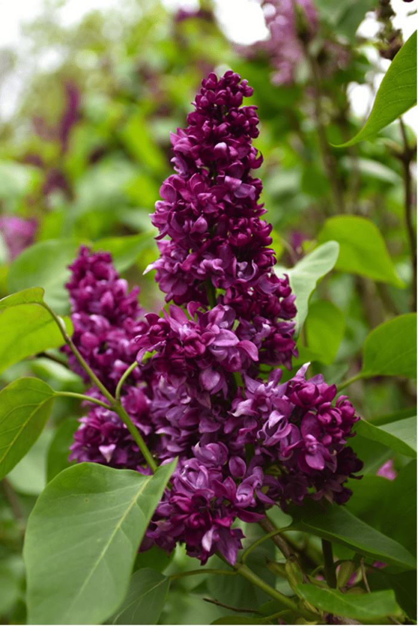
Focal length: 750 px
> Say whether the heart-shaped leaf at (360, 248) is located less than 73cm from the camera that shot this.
Yes
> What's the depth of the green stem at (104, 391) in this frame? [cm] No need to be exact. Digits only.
29
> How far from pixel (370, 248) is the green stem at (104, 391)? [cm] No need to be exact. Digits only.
19
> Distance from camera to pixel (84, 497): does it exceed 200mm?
Yes
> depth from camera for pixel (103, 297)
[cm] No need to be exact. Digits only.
35
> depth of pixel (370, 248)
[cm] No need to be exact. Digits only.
41
